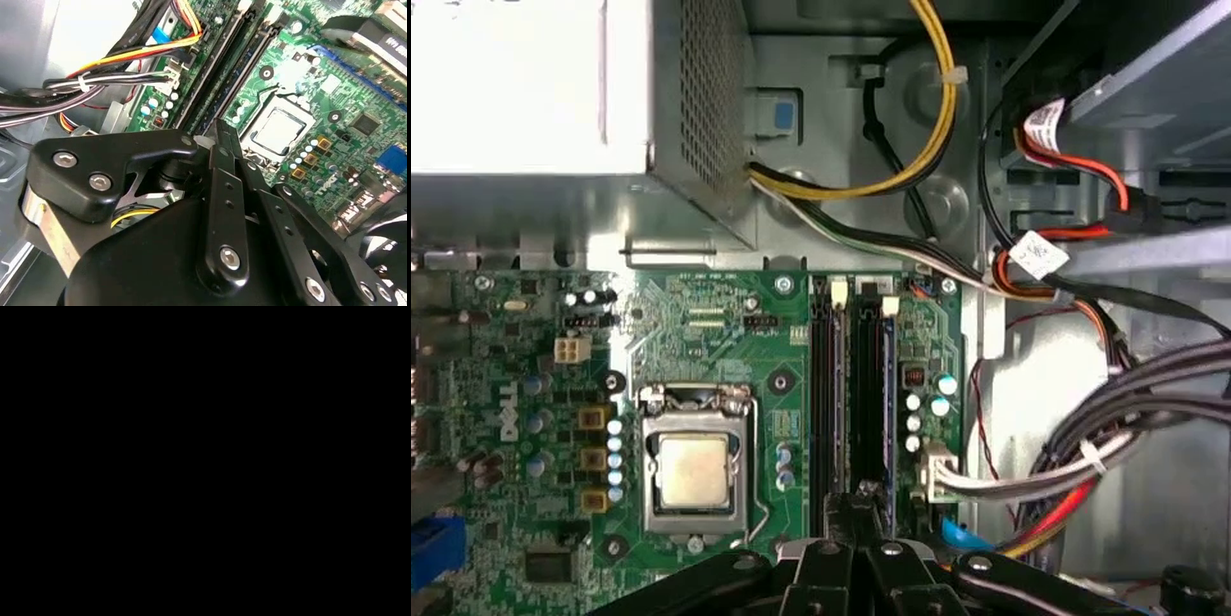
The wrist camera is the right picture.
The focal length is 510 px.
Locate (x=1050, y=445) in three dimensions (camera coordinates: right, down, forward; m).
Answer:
(0.086, 0.048, 0.187)

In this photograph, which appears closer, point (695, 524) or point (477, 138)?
point (477, 138)

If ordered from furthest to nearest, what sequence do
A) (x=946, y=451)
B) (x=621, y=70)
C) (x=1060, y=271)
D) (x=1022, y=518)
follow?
1. (x=946, y=451)
2. (x=1022, y=518)
3. (x=1060, y=271)
4. (x=621, y=70)

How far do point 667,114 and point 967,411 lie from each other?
7.67 inches

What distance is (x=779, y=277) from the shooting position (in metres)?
0.226

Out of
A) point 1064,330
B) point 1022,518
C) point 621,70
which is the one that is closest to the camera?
point 621,70

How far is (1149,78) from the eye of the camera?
0.442ft

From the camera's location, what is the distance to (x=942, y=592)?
0.280 ft

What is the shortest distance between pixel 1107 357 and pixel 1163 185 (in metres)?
0.100

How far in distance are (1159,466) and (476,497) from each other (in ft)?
1.065

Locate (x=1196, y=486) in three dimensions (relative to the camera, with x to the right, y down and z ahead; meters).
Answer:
(0.188, 0.086, 0.250)

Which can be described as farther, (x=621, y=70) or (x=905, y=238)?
(x=905, y=238)

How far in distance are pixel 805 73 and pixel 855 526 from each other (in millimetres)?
197

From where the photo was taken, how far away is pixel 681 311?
0.742 ft

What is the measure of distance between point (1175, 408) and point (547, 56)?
18.9 centimetres

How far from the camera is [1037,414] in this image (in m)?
0.245

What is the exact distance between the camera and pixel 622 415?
0.226 metres

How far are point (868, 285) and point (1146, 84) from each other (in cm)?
11.3

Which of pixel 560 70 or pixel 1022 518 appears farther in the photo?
pixel 1022 518

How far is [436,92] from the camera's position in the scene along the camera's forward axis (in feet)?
0.268

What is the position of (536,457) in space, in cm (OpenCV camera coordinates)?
(-12.6, 6.3, 22.4)

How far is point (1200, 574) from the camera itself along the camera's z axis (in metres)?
0.227

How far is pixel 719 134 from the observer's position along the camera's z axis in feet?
0.474
